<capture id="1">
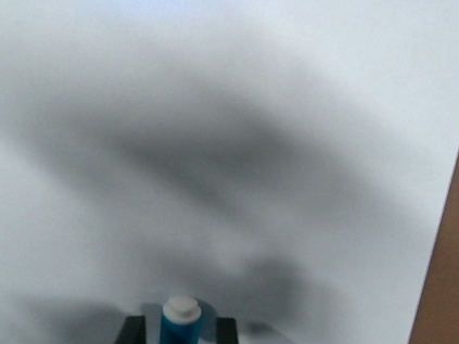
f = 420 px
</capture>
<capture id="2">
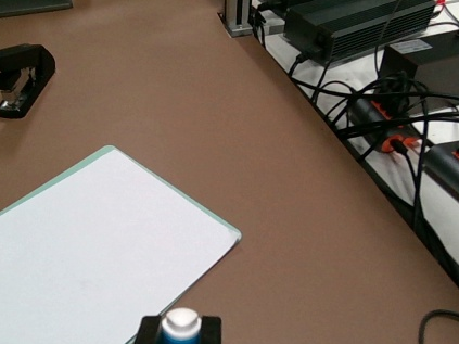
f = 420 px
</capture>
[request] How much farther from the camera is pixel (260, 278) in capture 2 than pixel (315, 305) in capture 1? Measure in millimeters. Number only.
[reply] 231
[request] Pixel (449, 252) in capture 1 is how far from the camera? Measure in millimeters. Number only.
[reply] 168
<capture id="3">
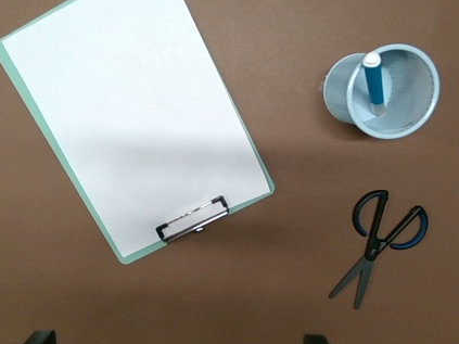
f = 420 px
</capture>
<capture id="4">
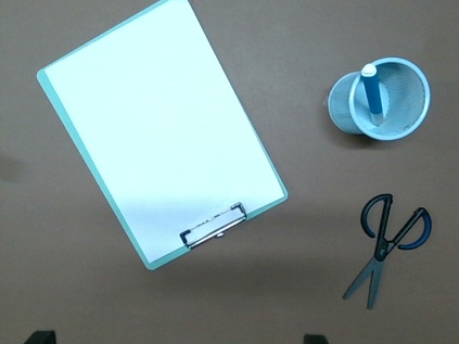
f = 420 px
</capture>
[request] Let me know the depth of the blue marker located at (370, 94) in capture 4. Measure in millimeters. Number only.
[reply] 491
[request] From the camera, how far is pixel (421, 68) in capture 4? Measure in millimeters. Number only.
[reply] 568
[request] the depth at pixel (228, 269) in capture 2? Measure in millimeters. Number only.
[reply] 407
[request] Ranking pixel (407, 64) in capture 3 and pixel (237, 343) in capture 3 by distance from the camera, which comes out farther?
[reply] pixel (237, 343) in capture 3
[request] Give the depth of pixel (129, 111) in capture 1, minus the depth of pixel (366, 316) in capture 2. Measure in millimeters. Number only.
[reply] -222
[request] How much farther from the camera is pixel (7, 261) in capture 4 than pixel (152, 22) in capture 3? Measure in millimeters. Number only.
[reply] 90
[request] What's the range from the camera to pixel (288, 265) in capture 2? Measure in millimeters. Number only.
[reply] 413
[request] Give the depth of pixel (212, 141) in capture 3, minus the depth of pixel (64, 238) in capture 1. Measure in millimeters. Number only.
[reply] 349
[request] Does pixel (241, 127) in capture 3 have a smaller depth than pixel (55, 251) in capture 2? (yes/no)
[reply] no
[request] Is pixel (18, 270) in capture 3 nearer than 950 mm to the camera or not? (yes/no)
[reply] yes
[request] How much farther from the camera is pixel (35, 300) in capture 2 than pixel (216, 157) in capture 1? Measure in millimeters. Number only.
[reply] 215
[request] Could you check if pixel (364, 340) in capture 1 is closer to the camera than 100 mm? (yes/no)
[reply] no
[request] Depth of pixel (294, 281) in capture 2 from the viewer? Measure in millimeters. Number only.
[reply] 400
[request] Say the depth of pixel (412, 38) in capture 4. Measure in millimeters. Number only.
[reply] 565
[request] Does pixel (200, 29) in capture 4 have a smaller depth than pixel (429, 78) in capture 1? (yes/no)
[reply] no
